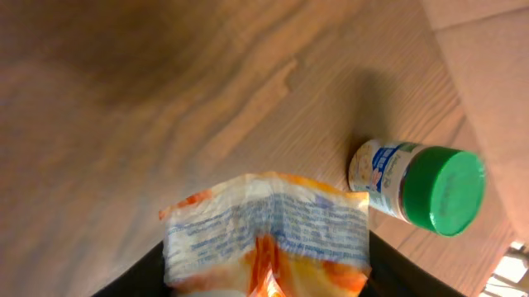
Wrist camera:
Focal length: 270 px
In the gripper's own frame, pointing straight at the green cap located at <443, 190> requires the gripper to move down.
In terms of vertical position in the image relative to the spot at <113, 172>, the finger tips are further down.
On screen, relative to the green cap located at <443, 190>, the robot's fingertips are lower.
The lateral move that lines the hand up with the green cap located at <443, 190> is 13.4 centimetres to the right.
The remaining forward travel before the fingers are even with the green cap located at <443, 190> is 9.6 centimetres.
